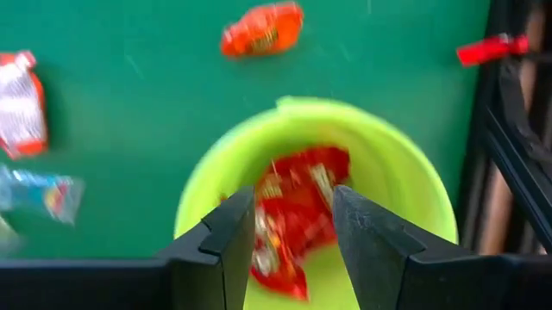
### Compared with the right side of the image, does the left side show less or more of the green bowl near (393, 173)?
Less

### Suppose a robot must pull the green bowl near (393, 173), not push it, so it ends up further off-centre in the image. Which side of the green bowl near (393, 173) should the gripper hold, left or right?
Right

